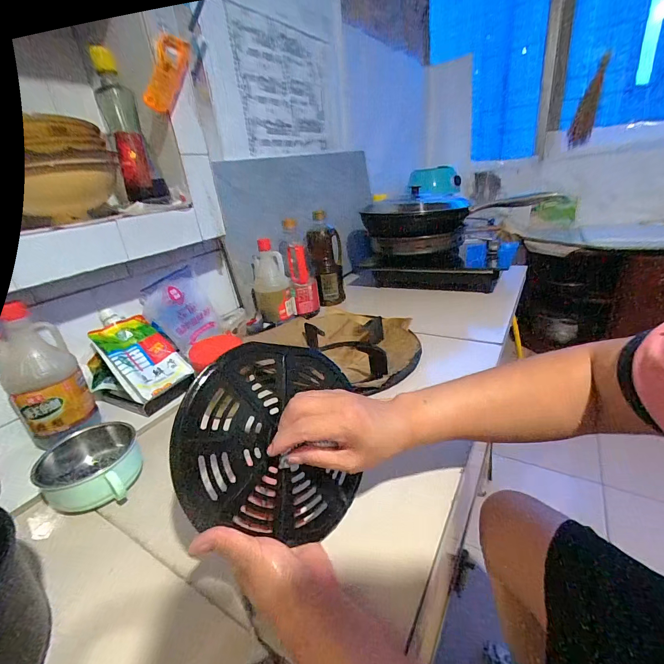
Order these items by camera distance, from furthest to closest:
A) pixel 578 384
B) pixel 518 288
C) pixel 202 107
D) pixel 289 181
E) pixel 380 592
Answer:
pixel 518 288 > pixel 289 181 > pixel 202 107 > pixel 578 384 > pixel 380 592

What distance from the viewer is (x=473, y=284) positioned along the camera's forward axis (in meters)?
0.980

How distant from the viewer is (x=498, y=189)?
1858mm

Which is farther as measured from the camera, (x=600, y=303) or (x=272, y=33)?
(x=600, y=303)

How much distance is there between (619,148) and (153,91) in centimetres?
196.1

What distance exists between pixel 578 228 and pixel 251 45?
1.793 meters

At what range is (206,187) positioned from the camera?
0.668 metres

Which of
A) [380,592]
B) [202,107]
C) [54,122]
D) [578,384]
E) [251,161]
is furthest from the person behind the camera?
[251,161]

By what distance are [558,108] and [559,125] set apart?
1.058 ft

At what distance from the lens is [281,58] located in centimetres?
87.8

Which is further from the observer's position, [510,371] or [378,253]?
[378,253]

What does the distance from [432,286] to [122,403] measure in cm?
81.8

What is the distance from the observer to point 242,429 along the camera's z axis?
0.322 metres

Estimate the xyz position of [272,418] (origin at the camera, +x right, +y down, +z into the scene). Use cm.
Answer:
(-5.9, 8.6, 33.8)

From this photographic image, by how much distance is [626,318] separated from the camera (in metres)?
1.557

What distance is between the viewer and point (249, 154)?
0.835m

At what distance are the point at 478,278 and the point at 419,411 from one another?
73.1cm

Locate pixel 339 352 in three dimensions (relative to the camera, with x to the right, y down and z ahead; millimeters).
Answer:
(17, 48, 777)

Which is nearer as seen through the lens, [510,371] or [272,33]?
[510,371]

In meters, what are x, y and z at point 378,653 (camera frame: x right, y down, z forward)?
(0.033, 0.229, 0.243)

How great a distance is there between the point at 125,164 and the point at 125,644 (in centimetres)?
63.7

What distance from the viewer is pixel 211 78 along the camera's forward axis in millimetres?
723

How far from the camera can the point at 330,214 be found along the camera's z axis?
1172 millimetres
